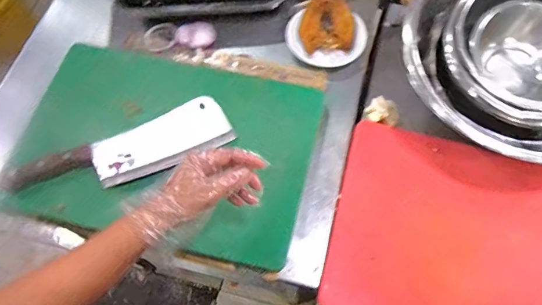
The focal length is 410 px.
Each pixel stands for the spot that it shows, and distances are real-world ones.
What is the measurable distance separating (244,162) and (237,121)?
7.31 inches

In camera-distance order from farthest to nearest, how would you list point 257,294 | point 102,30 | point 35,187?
point 257,294
point 102,30
point 35,187

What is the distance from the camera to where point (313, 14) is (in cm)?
73.9

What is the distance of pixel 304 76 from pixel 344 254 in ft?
1.039

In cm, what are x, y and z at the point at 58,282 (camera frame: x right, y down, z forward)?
(-20.5, 12.6, 40.3)

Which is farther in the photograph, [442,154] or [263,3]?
[263,3]

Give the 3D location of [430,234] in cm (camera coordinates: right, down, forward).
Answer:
(23.8, 12.2, 58.3)

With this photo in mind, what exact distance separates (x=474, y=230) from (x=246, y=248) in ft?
1.114

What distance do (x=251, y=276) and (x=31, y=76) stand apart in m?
0.889

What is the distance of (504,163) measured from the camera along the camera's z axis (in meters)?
0.611

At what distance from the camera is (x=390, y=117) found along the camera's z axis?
657 millimetres

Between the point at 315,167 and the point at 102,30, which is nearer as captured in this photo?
the point at 315,167

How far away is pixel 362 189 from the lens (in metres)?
0.617

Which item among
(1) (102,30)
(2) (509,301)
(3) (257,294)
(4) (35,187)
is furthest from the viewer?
(3) (257,294)

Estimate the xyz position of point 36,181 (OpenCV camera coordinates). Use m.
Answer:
(-0.341, 0.044, 0.618)

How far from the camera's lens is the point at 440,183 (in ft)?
2.022

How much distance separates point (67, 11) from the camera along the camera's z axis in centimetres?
78.8

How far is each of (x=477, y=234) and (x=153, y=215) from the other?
1.511 feet

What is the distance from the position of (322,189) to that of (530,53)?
39.2 centimetres

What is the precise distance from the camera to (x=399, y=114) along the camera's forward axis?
0.654m

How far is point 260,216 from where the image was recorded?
0.582 m

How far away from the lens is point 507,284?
559 mm

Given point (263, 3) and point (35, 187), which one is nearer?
point (35, 187)
